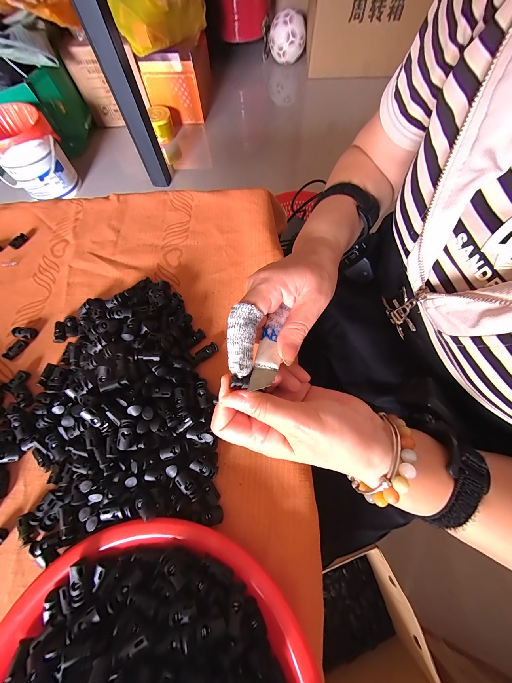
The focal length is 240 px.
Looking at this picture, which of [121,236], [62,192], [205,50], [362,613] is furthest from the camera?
[205,50]

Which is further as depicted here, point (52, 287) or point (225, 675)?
point (52, 287)

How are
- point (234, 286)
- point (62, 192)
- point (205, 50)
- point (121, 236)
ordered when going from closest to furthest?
point (234, 286) < point (121, 236) < point (62, 192) < point (205, 50)

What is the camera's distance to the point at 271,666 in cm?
17.7

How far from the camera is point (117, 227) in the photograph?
0.378m

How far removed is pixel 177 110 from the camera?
4.299 feet

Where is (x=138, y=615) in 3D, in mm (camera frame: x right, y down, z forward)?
(-85, 199, 177)

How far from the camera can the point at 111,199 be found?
398 millimetres

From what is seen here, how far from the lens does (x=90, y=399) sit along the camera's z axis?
23.1cm

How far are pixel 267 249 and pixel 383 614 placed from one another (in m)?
0.809

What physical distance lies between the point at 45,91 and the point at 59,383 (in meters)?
1.514

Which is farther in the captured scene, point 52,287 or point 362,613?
point 362,613

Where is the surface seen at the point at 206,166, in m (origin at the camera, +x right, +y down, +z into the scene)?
(-0.297, -1.053, 1.469)

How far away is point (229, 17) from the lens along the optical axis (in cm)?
146.0

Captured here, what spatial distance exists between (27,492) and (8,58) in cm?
160.7

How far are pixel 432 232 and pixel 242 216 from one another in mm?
279

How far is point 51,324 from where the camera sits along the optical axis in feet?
1.045

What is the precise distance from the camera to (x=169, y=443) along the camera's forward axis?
238 millimetres

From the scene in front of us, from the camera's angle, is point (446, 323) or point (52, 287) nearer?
point (446, 323)

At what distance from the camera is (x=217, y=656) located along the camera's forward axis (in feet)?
0.541

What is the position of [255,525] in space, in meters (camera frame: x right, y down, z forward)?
(-0.001, 0.168, 0.222)

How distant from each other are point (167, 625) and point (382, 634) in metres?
0.674

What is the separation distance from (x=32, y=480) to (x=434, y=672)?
0.683 m
